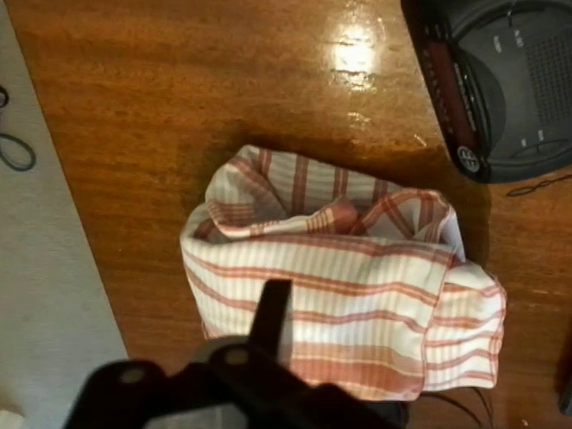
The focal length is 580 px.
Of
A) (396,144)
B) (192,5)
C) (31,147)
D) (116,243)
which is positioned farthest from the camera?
(31,147)

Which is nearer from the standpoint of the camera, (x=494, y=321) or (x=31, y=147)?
(x=494, y=321)

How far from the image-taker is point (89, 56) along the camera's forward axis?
40.1 centimetres

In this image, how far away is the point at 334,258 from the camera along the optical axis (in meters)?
0.372

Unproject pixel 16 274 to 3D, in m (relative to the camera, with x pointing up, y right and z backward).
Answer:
(-0.179, -0.788, -1.780)

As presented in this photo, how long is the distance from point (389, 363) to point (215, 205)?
0.168 meters

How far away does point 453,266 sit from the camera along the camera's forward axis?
0.358m

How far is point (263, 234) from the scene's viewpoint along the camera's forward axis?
0.375 meters

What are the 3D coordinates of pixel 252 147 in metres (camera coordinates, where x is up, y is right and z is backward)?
(0.046, -0.022, -0.403)

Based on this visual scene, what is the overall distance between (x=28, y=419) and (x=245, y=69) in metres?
2.369

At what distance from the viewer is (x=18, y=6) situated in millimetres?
389

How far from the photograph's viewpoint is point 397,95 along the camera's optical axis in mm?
376

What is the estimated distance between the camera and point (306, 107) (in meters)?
0.394

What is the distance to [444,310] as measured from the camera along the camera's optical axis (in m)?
0.367

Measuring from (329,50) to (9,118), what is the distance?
4.127 feet

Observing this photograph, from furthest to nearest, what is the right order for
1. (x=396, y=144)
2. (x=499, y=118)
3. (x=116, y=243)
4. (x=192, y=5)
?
(x=116, y=243) → (x=396, y=144) → (x=192, y=5) → (x=499, y=118)

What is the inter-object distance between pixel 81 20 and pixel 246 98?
0.112 m

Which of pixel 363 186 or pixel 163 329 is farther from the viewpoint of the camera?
pixel 163 329

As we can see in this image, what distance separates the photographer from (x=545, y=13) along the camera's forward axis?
28.5cm

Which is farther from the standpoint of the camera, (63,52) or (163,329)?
(163,329)

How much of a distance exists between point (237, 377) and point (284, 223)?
0.266 m

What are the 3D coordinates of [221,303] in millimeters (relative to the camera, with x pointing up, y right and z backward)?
(-63, -44, -408)

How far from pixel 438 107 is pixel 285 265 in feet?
0.456
